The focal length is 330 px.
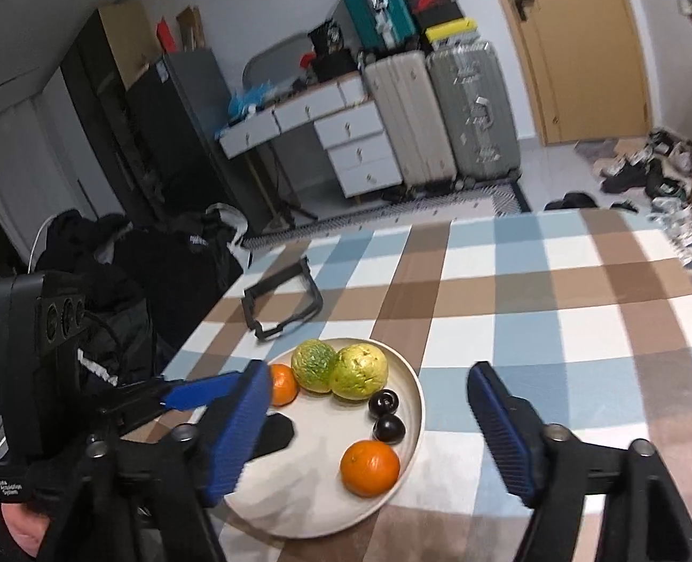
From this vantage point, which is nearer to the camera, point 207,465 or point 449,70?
point 207,465

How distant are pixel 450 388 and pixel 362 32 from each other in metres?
1.676

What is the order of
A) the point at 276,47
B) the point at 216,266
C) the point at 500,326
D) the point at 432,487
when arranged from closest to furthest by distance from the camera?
the point at 432,487
the point at 500,326
the point at 216,266
the point at 276,47

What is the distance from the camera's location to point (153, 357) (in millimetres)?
645

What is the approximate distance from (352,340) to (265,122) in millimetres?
1715

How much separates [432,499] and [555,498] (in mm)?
171

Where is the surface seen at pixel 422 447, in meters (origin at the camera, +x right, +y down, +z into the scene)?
(0.056, 0.126, 0.221)

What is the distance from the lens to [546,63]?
138.3cm

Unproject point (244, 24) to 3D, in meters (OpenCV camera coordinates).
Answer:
(-0.748, -1.790, 1.696)

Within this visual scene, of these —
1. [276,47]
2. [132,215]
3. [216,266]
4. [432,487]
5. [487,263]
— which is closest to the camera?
[432,487]

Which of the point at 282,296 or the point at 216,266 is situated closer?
the point at 282,296

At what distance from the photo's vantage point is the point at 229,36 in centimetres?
176.6

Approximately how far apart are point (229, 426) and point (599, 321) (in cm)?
30.0

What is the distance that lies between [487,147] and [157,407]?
1652mm

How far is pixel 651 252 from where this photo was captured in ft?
0.821

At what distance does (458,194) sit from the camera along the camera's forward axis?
1565 mm

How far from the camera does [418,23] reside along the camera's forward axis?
1.246 m

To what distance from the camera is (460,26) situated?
118.2 centimetres

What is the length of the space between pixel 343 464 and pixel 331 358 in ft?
0.343

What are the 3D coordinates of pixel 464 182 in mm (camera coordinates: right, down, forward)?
(607, -514, 1576)

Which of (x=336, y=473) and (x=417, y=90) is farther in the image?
(x=417, y=90)

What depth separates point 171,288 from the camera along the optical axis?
738 mm

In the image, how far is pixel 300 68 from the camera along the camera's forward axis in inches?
71.16
